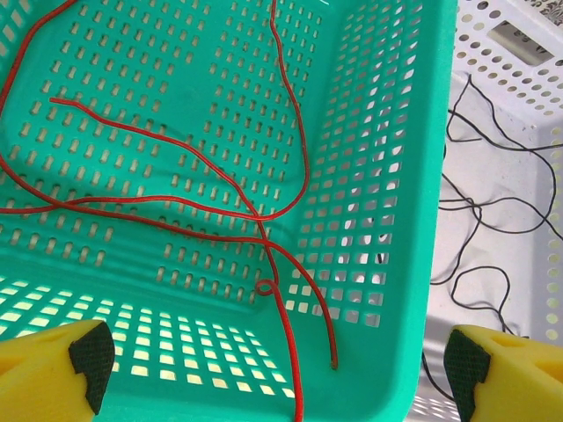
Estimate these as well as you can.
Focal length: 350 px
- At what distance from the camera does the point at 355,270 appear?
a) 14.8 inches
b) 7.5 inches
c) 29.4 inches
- b)
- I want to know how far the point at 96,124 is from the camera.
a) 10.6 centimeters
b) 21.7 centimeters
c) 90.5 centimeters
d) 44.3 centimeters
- b)
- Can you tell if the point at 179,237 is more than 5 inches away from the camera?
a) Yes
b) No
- a)
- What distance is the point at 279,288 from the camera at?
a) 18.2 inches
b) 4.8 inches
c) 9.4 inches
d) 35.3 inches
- c)
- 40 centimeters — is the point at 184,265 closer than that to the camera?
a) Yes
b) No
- a)
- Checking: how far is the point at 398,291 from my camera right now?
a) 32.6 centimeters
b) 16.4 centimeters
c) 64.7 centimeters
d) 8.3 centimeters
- b)
